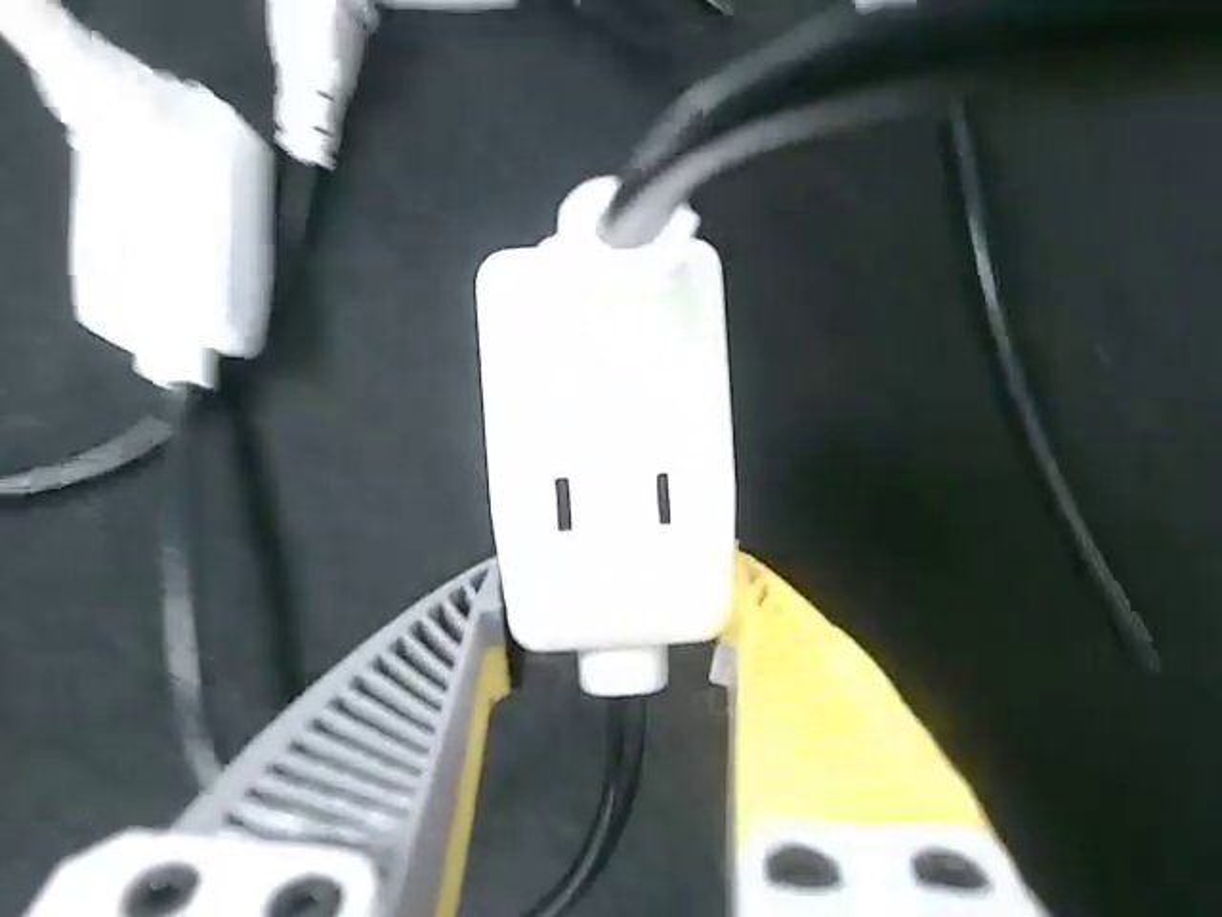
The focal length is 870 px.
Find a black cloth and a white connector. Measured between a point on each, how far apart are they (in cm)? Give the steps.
Black cloth: at (892, 497), depth: about 17.5 cm
White connector: at (604, 363), depth: about 10.5 cm
Offset across the image: about 6.2 cm
Depth offset = 17.5 - 10.5 = 7.0 cm
Straight-line distance = sqrt(offset across the image^2 + depth offset^2) = sqrt(6.2^2 + 7.0^2) = 9.4 cm
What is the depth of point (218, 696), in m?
0.179
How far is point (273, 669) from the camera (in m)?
0.179
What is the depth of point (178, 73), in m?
0.194
